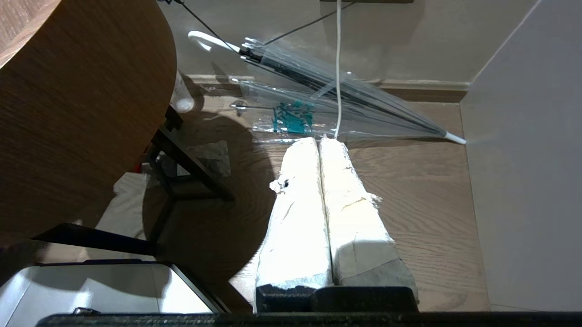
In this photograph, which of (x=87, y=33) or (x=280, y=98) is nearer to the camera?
(x=87, y=33)

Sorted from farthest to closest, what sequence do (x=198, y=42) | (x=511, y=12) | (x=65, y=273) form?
(x=198, y=42)
(x=511, y=12)
(x=65, y=273)

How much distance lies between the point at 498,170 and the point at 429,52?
0.298 m

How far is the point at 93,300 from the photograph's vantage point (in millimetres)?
432

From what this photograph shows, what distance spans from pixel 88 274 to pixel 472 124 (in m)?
0.854

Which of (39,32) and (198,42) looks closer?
(39,32)

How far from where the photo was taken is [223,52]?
2.225 ft

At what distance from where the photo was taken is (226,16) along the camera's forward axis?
59.3 centimetres

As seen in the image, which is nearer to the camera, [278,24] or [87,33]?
[87,33]

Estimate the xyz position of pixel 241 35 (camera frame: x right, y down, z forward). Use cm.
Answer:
(-11.2, -28.6, 64.4)

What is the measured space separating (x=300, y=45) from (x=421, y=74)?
0.315m

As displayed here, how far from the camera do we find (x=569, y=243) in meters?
0.439

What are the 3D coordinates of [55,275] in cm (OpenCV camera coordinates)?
(-36.4, 17.1, 44.6)

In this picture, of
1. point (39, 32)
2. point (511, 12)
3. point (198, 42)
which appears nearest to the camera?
point (39, 32)

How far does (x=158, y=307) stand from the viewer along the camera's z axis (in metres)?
0.430

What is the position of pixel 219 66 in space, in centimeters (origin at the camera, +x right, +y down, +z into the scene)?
(-18.2, -25.0, 73.7)

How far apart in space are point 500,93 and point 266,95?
0.512 meters

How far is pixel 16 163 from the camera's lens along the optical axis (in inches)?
8.48

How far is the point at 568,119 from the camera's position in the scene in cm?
44.1

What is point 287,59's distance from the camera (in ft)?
2.130

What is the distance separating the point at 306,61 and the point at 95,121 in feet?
1.637

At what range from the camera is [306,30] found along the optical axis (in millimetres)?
615

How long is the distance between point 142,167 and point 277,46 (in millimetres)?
466
